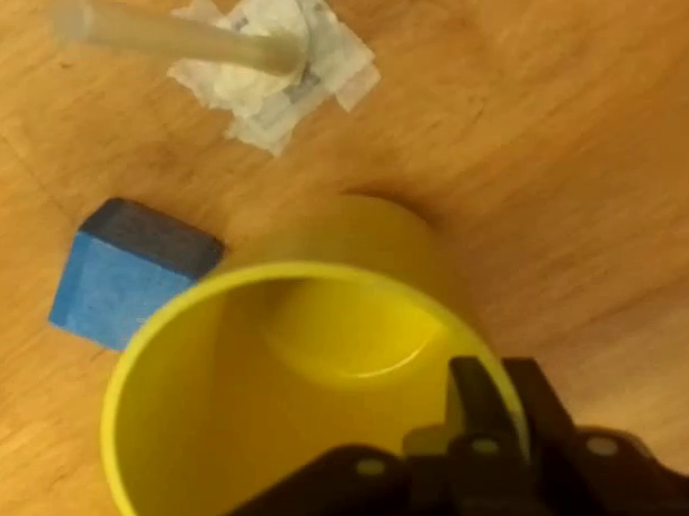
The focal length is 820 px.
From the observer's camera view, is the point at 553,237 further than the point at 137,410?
Yes

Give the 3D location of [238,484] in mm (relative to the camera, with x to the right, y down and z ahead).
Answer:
(-24, 51, 179)

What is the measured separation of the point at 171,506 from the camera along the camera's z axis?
0.16 meters

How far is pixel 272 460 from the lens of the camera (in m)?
0.19

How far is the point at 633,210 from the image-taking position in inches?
8.80

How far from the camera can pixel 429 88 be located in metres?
0.21

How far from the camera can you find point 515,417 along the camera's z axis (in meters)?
0.14

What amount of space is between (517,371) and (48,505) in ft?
0.59

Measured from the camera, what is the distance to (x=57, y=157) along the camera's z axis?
0.22m

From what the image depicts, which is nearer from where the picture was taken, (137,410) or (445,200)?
(137,410)

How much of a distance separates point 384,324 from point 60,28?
0.12 m

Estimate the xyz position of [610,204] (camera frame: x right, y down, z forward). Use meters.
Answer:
(0.072, -0.014, 0.223)

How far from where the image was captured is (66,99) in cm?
21.9

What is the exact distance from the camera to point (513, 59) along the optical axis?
211mm

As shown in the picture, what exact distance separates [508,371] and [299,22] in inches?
4.10

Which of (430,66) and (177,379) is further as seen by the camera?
(430,66)

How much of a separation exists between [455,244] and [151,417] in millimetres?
103

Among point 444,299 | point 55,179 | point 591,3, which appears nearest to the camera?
point 444,299

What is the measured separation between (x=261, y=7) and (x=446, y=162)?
0.06 meters

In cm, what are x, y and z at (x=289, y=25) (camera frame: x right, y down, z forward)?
(-1.4, -5.8, 20.8)

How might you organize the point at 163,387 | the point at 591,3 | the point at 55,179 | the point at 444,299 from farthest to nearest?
the point at 55,179
the point at 591,3
the point at 163,387
the point at 444,299

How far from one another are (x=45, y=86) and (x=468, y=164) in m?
0.11

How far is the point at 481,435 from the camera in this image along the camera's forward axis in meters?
0.13
